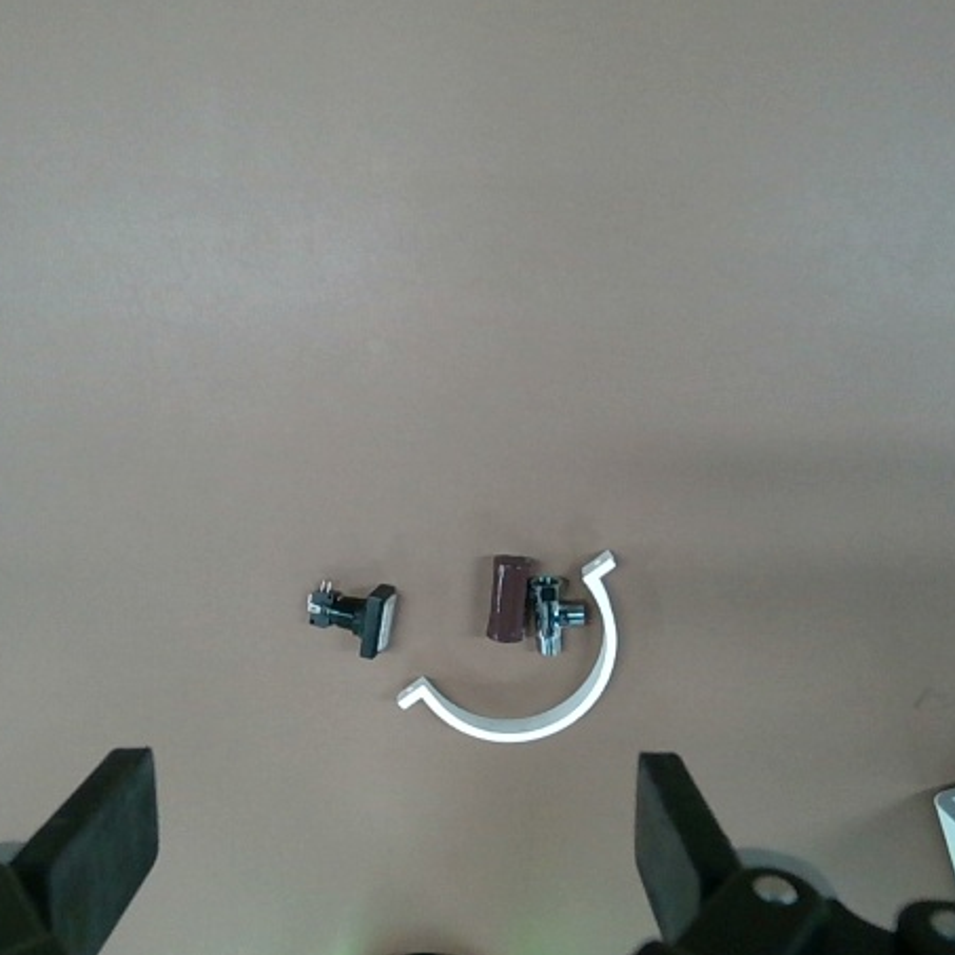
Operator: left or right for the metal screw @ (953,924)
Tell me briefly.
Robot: To reach the metal screw @ (953,924), the hand has to go right.
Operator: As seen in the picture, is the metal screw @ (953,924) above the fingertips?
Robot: No.
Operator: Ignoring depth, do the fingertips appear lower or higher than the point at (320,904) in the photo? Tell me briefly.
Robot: In the photo, the fingertips appear higher than the point at (320,904).
